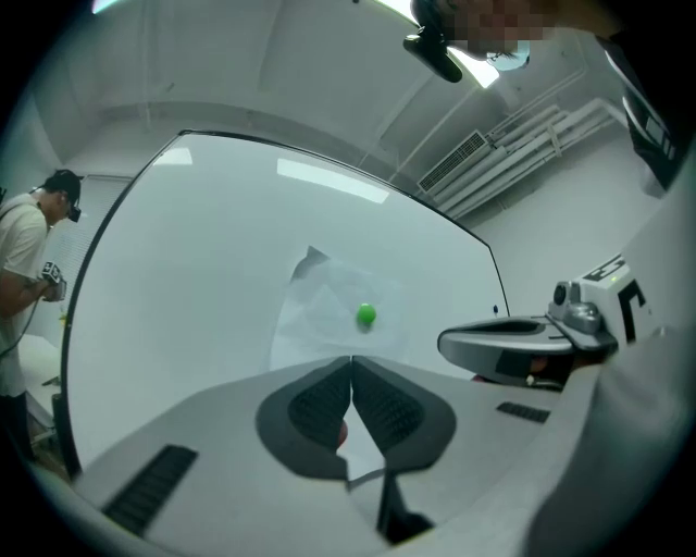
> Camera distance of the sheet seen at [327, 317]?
It's about 21.1 cm away.
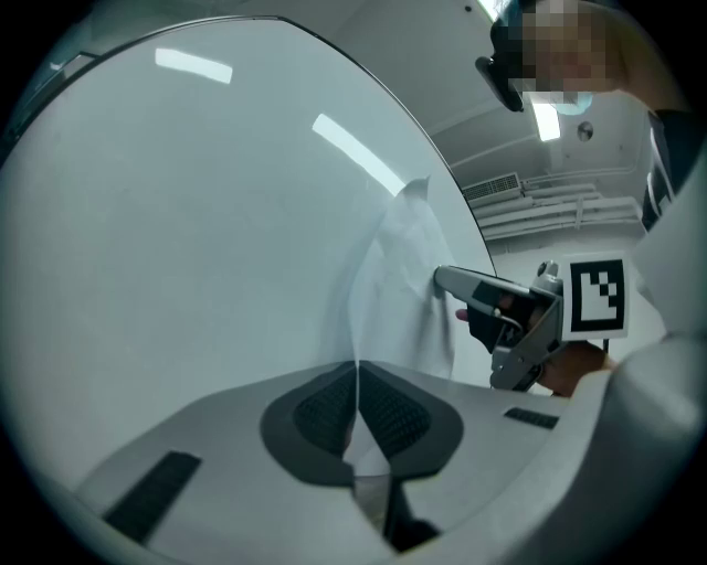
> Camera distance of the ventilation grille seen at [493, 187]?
It's about 128.1 cm away.
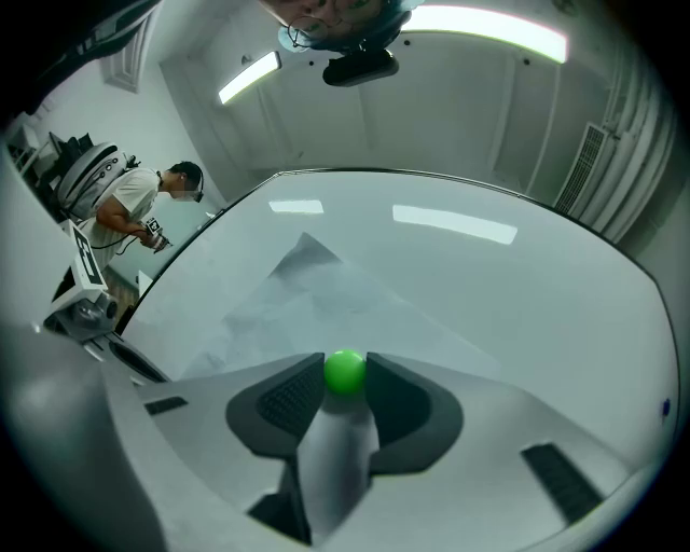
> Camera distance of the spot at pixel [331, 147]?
It's about 176.8 cm away.
